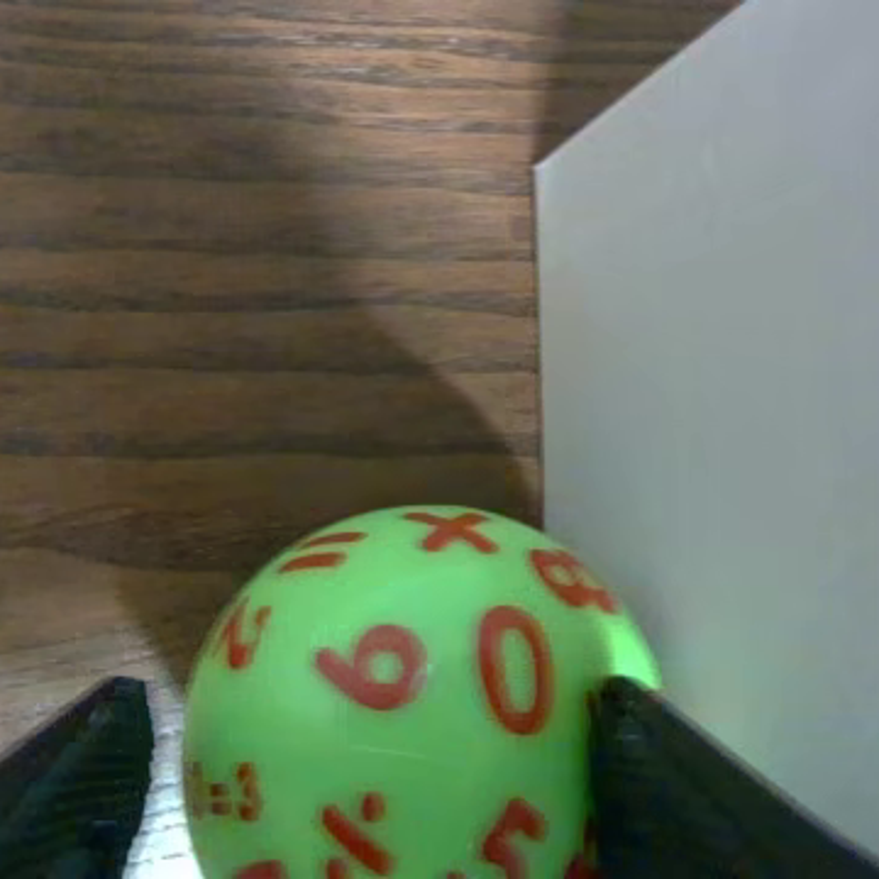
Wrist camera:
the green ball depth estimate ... 8.3 centimetres
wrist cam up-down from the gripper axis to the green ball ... Up: 1.6 centimetres
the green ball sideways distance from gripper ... Right: 0.7 centimetres
